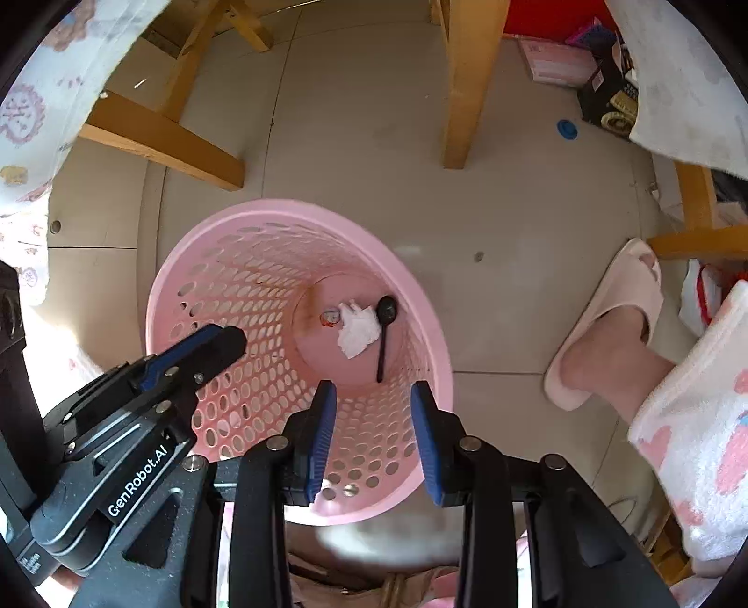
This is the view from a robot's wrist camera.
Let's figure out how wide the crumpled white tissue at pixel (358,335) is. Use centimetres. 5.2 centimetres
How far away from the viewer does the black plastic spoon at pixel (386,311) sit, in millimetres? 357 millimetres
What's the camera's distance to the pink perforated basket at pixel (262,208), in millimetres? 155 millimetres
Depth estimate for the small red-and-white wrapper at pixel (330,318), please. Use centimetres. 37.1 centimetres
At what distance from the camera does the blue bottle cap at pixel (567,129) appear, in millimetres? 286 millimetres
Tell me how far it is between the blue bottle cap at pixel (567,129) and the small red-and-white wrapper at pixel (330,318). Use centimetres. 45.2 centimetres
